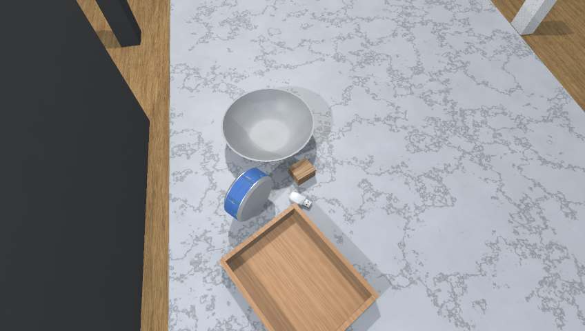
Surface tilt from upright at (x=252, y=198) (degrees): 1 deg
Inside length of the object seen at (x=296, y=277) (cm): 17.0 centimeters
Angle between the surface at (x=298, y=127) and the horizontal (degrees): 39 deg
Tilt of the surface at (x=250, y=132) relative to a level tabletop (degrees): 4 deg
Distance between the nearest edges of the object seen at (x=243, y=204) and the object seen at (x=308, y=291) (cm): 2.7 centimeters
